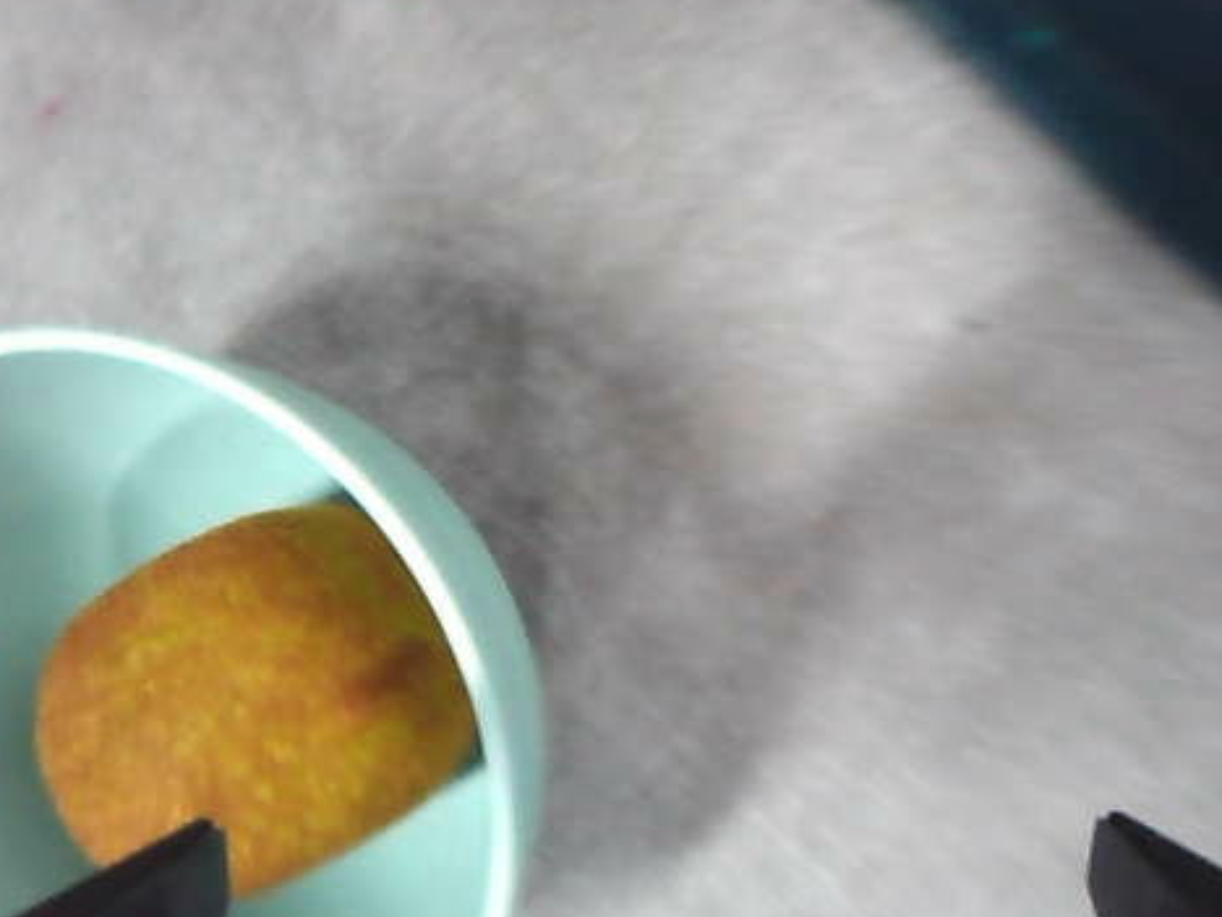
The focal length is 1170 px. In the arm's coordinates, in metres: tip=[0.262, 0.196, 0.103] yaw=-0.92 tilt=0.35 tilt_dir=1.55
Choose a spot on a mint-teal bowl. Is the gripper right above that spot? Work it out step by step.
Mint-teal bowl: pixel (14, 468)
Going straight down, the gripper lands at: (787, 685)
Error right in the picture: about -0.119 m
Error up in the picture: about 0.034 m
Picture right, in the arm's axes = (cos(yaw), sin(yaw)) = (cos(-0.92), sin(-0.92)) = (0.606, -0.796)
Picture up, in the arm's axes = (-sin(yaw), cos(yaw)) = (0.796, 0.606)
Move = error right * picture right + error up * picture up = -0.119 * (0.606, -0.796) + 0.034 * (0.796, 0.606) = (-0.045, 0.115) m
Target = tip + move = (0.262, 0.196) + (-0.045, 0.115) = (0.217, 0.311) m
Distance to move = sqrt((-0.045)^2 + 0.115^2) = 0.123 m
Lined up (within 0.02 m)? 0.123 >= 0.02, so no
